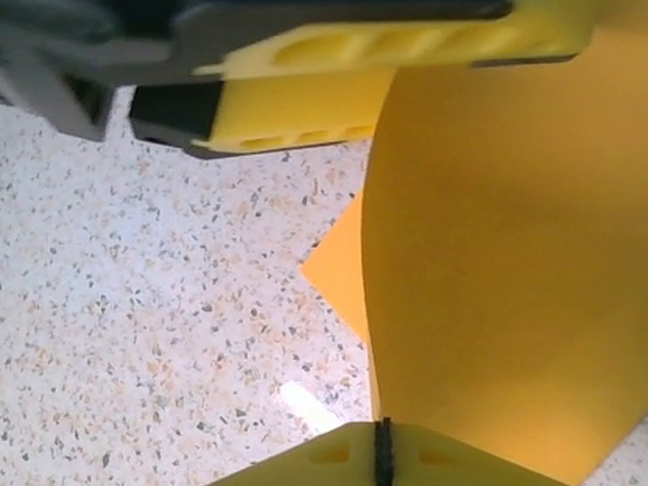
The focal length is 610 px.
Which is more close to camera, the spot at column 264, row 352 or the spot at column 644, row 145?
Answer: spot at column 644, row 145
Which is more close to camera, the spot at column 569, row 130 or the spot at column 287, row 468?
Answer: spot at column 287, row 468
Which is more close to camera, the spot at column 47, row 42 or the spot at column 245, row 309?
Answer: spot at column 47, row 42
Tell me the distance between the camera and the spot at column 387, row 276. [cm]
Answer: 16.9
How far is the spot at column 644, row 145 to the spot at column 569, row 130, in cm?
Answer: 1.8
